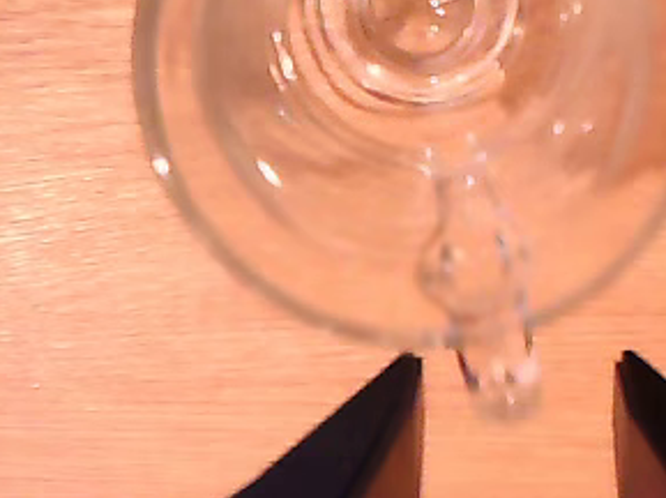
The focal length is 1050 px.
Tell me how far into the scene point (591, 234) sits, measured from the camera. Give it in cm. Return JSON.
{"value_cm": 23.3}
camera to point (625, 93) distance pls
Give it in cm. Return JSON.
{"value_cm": 22.3}
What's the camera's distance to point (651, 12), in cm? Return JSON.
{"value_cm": 21.8}
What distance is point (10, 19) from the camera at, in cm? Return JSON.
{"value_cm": 22.8}
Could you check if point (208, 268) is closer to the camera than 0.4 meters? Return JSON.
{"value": true}
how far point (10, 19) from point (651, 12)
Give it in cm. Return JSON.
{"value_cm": 13.5}
